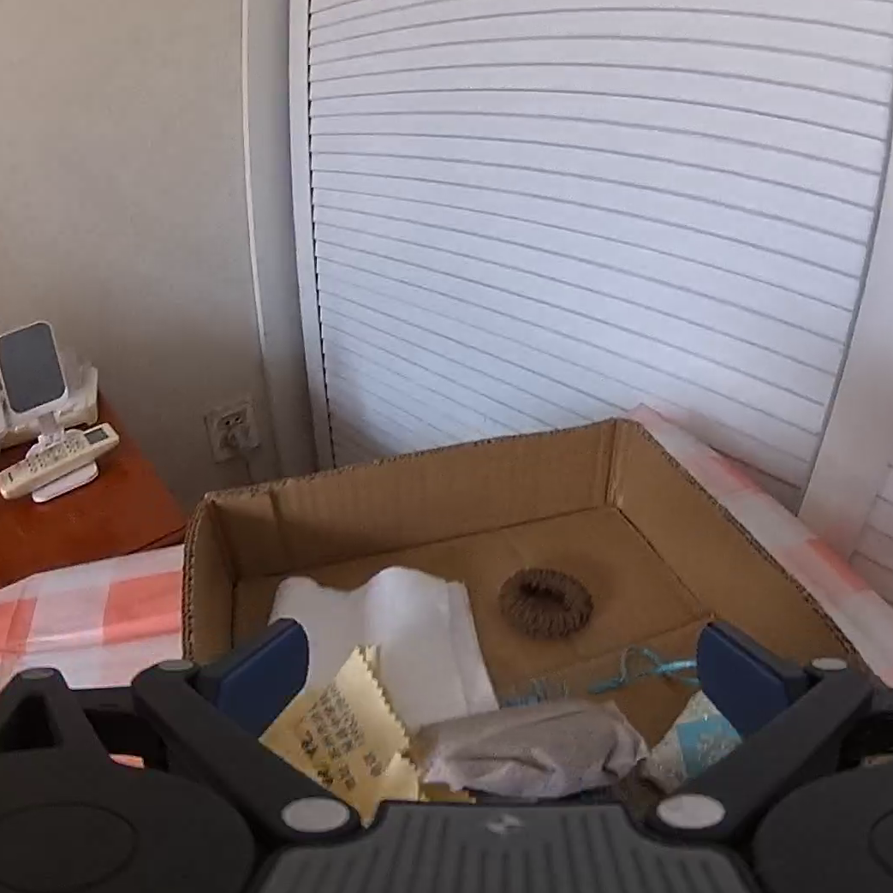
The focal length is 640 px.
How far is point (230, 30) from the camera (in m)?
0.645
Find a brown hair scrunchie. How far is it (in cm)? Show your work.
Pixel: (545, 605)
Edge pixels: (498, 604), (593, 604)
Apparent size = 593 - 498 = 95 px
Physical size ~ 4.8 cm
Distance from the camera = focal length * physical size / apparent size = 640 * 4.8 / 95 = 32.3 cm
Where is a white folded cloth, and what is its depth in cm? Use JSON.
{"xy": [417, 629], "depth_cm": 29.5}
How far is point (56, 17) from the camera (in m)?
0.469
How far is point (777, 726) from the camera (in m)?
0.075
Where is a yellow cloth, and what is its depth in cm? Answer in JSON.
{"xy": [340, 736], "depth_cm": 23.5}
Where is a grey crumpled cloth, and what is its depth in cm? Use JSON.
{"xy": [528, 753], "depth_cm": 21.4}
